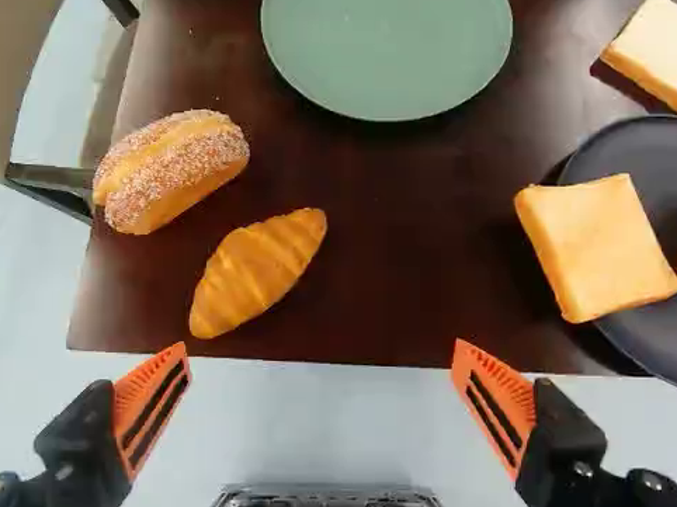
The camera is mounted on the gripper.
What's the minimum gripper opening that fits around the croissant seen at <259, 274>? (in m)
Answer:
It's about 0.065m across.
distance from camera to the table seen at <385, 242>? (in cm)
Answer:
It's 30.1cm away.
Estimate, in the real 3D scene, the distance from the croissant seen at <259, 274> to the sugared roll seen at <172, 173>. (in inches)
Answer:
It comes to 4.2in.
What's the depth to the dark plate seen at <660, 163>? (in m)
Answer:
The camera is 0.306m from the dark plate seen at <660, 163>.
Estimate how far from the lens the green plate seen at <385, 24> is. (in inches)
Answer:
About 13.6in from the camera.
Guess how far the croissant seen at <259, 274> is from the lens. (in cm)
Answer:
Roughly 25.2cm from the viewpoint.
